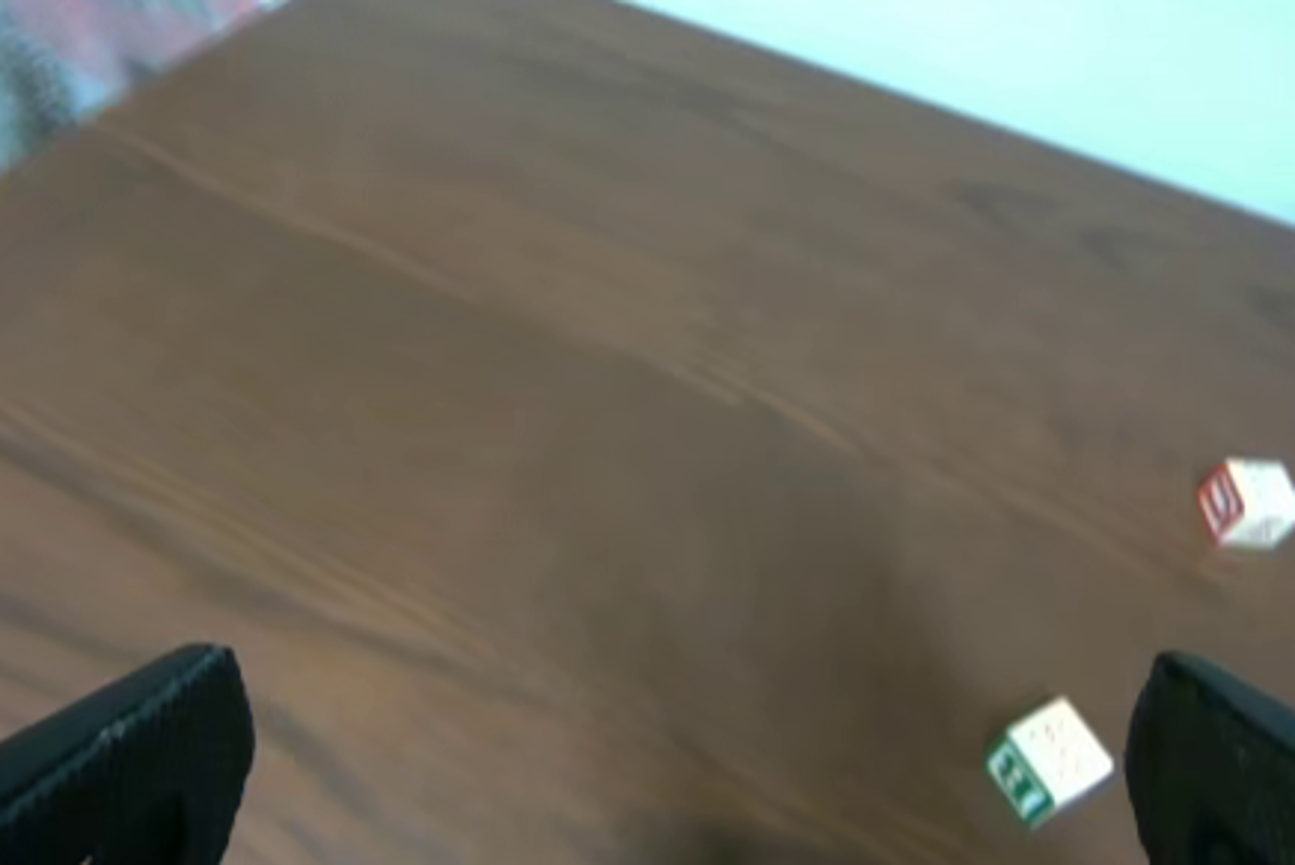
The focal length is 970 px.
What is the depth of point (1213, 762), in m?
0.080
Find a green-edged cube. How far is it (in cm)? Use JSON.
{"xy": [1046, 762], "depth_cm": 35.5}
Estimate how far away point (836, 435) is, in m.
0.489
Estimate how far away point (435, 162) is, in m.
0.601
